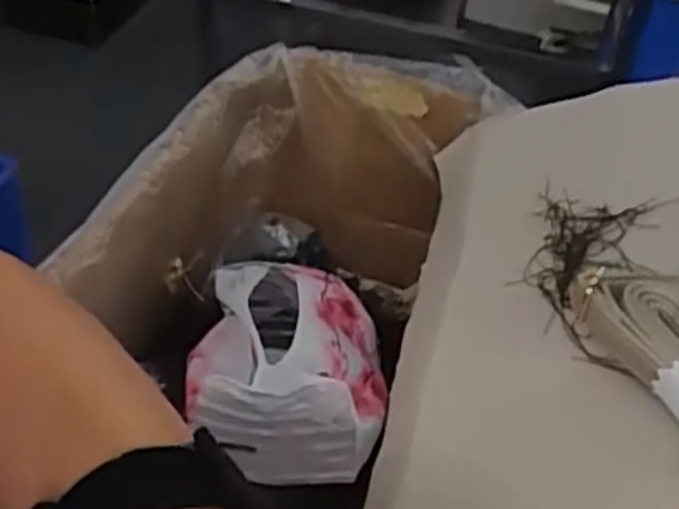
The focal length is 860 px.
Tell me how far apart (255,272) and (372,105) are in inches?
7.83

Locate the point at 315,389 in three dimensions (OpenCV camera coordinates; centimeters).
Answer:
(-1.3, 7.0, 45.0)

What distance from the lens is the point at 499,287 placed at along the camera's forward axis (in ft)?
1.495

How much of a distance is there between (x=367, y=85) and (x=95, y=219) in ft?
0.816

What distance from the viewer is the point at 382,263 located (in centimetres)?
73.7

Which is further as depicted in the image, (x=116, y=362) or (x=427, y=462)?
(x=427, y=462)

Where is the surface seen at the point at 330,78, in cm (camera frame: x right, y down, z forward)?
(-0.7, -13.5, 66.4)

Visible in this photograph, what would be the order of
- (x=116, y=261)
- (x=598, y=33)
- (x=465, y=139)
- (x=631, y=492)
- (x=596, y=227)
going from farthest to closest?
(x=598, y=33) > (x=465, y=139) > (x=116, y=261) > (x=596, y=227) > (x=631, y=492)

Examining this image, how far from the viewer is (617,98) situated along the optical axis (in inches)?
23.12

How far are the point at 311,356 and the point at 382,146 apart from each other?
0.847 feet

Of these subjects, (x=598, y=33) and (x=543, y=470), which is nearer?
(x=543, y=470)

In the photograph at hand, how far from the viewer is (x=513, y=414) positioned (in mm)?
370

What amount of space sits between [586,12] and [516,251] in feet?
5.191

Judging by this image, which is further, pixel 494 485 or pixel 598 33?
pixel 598 33

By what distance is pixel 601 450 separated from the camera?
0.338m

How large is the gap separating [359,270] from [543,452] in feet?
1.339

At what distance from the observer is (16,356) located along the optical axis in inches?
10.21

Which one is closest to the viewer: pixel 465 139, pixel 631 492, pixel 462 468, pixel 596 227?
pixel 631 492

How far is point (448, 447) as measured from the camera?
1.238ft

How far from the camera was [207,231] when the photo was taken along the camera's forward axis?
25.85 inches

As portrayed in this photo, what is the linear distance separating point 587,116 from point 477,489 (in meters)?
0.328

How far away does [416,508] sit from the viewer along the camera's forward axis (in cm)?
36.1

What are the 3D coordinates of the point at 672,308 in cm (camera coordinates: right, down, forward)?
(14.1, 2.3, 36.4)
